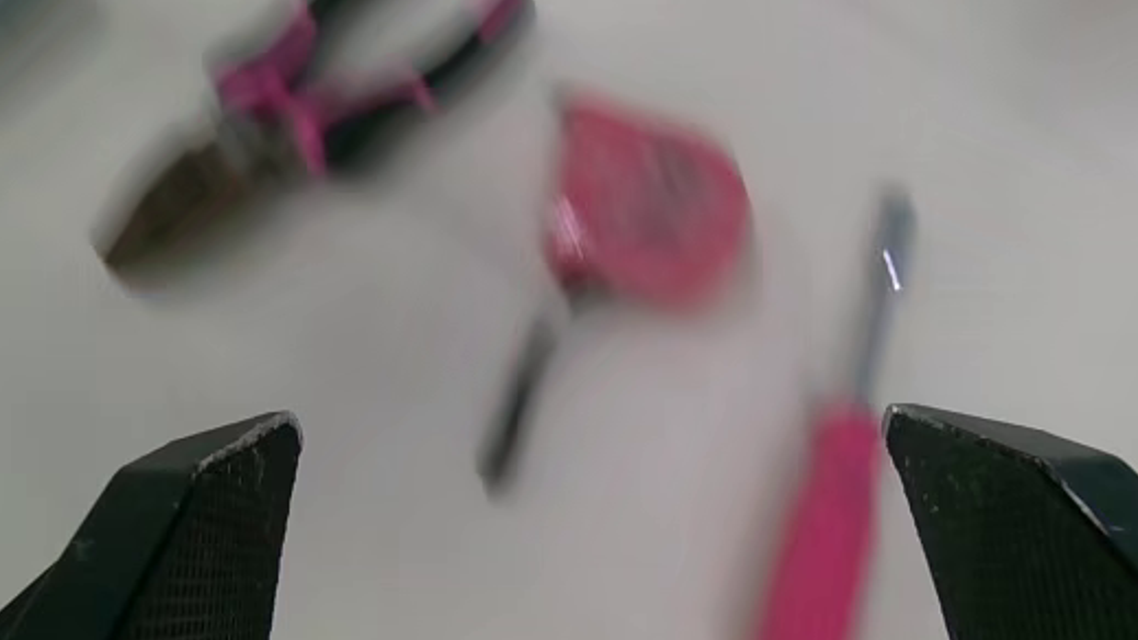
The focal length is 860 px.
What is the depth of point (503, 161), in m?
0.244
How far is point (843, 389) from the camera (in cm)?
23.3
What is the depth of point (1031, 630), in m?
0.073
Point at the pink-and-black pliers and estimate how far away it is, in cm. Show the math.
Position in the image: (286, 121)
Endpoints: (251, 56), (358, 163)
Size in pixels = √((358 - 251)² + (163 - 56)²) = 151 px
Physical size ≈ 4.1 cm
Distance from the camera = focal length · physical size / size in pixels = 860 · 4.1 / 151 = 23.4 cm
